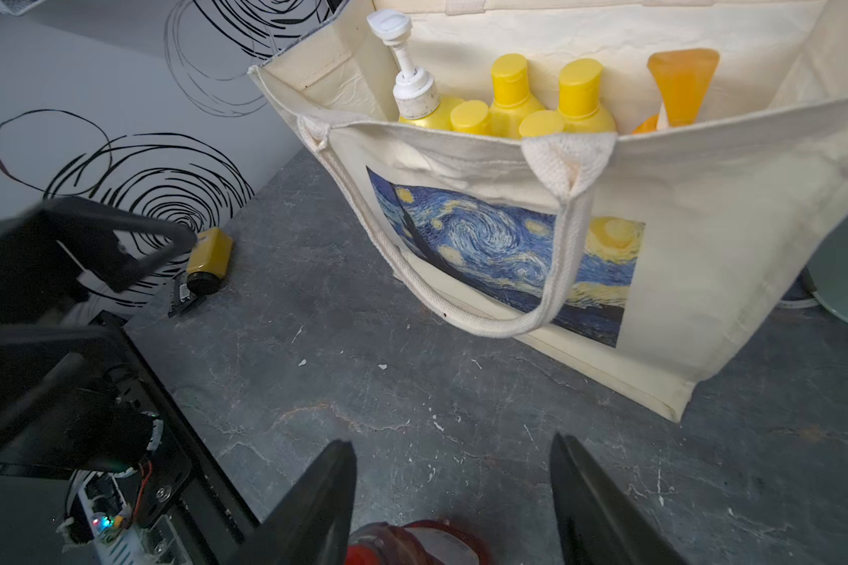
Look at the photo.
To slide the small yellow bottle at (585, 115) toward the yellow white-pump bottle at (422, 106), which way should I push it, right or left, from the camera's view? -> Left.
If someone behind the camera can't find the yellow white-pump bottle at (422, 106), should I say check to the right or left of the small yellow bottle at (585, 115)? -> Left.
